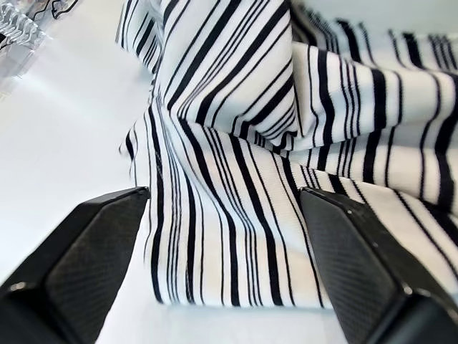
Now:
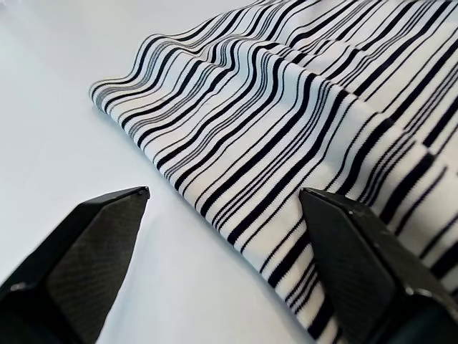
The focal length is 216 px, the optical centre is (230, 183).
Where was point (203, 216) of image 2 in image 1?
moved
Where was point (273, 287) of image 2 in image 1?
moved
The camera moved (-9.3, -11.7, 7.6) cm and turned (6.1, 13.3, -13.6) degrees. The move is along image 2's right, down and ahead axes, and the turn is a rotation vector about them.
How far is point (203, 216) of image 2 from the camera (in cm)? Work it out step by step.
In image 1: it moved, so can't triangulate
Depth by eye ≈ 10.2 cm
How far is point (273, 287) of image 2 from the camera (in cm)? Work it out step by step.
In image 1: it moved, so can't triangulate
Depth by eye ≈ 8.5 cm
